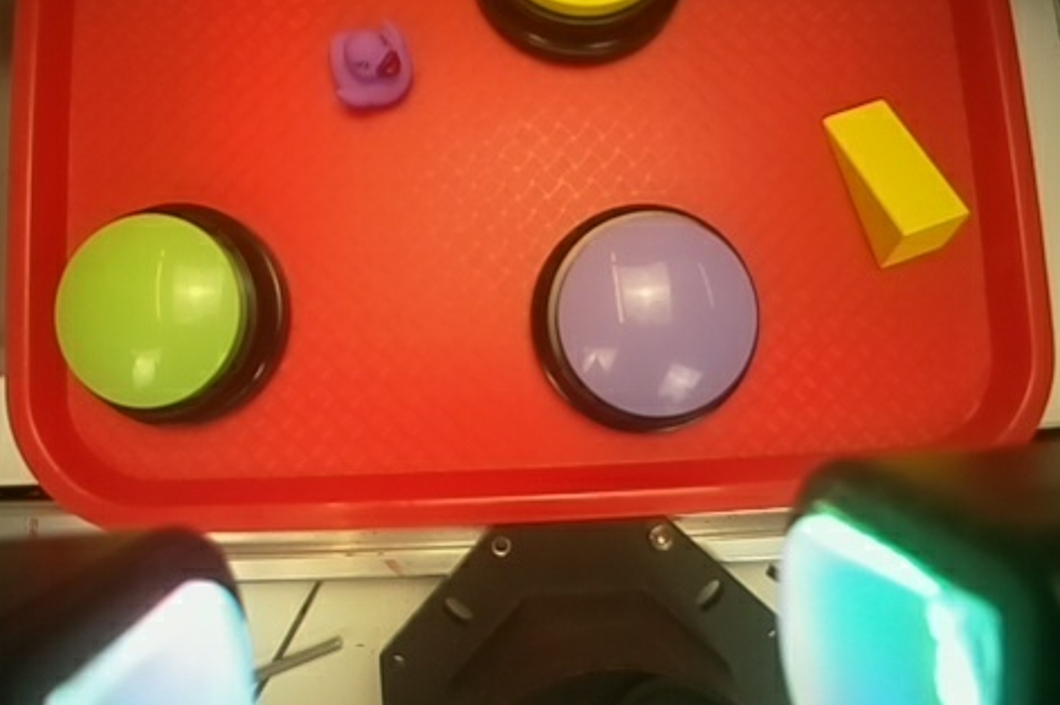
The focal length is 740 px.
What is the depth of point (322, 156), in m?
0.304
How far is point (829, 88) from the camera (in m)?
0.309
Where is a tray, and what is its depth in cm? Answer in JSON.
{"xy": [517, 468], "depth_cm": 29.4}
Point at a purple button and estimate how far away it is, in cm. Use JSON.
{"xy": [647, 313], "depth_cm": 27.2}
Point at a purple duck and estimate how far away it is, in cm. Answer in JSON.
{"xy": [371, 68], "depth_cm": 29.4}
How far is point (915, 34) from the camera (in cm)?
31.2
